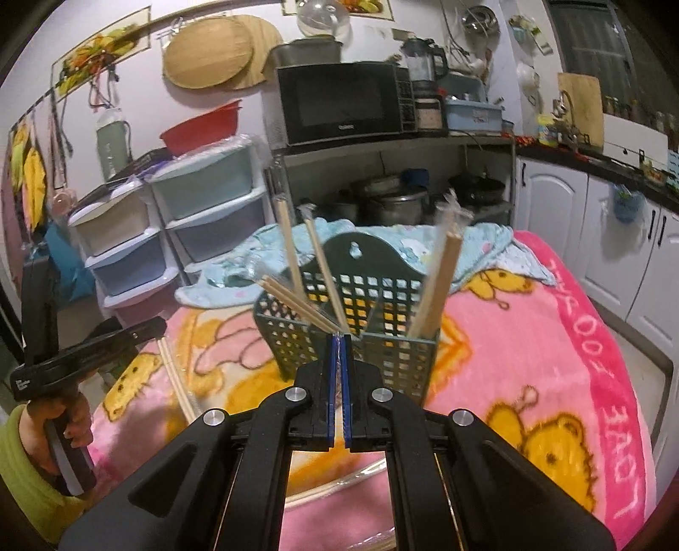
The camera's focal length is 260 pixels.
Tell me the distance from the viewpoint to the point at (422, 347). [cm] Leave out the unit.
19.4
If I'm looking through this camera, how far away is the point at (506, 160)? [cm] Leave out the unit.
105.8
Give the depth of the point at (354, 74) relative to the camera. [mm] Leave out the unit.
621
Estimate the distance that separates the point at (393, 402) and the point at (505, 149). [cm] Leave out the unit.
147.4
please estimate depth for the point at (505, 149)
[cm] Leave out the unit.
103.3
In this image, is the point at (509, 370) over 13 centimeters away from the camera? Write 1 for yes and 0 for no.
1
